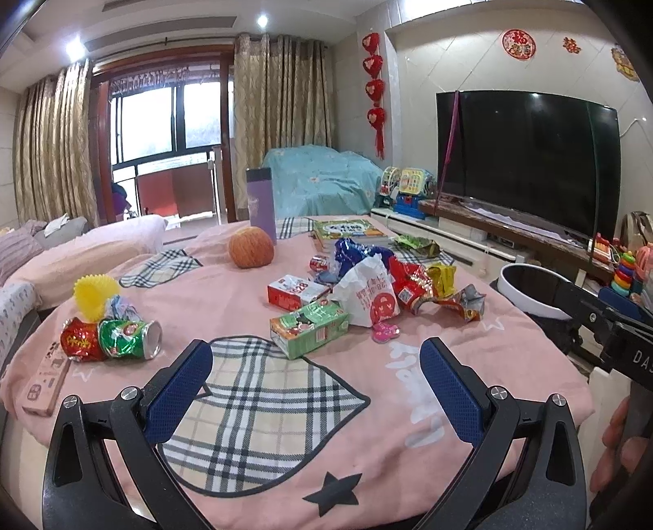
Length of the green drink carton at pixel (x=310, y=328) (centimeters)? 9 centimeters.
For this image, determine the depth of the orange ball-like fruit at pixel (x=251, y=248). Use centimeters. 48 centimeters.
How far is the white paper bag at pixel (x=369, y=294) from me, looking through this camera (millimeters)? 302 millimeters.
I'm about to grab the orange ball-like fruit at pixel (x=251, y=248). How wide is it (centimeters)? 10 centimeters.
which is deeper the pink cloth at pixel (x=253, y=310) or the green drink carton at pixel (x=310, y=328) The pink cloth.
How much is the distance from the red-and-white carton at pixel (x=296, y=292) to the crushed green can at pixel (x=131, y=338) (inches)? 9 inches.
